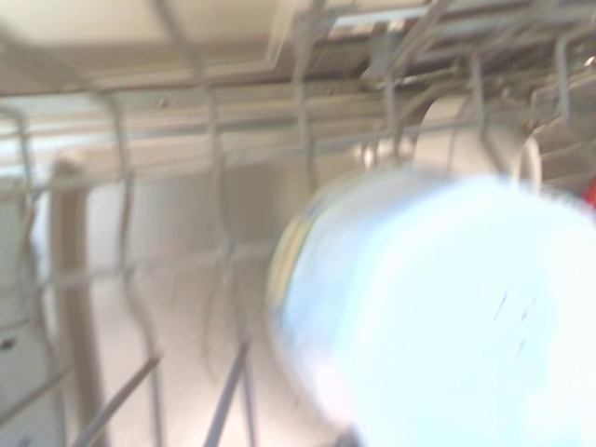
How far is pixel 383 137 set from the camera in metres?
0.206

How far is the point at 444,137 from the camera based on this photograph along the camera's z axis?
205mm

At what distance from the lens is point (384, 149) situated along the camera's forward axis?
0.206m

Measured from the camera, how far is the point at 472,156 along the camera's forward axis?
205 millimetres

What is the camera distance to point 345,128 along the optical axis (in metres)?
0.206

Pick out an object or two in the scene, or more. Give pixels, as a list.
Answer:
- mug (447, 316)

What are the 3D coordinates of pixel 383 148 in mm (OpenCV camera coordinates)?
(28, -29, 206)

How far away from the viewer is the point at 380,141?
206 mm

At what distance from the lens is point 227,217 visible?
20.0 centimetres

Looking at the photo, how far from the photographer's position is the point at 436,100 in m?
0.211
